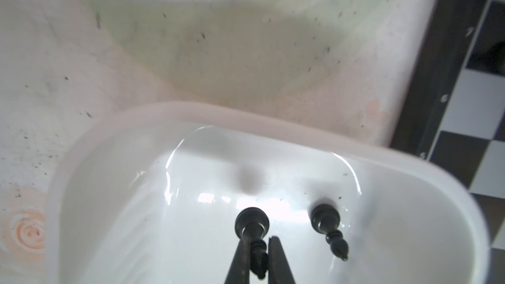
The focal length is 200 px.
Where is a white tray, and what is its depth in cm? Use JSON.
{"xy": [197, 112], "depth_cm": 6.0}
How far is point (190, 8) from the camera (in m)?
0.113
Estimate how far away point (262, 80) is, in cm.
12.2
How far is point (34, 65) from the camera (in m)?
0.119
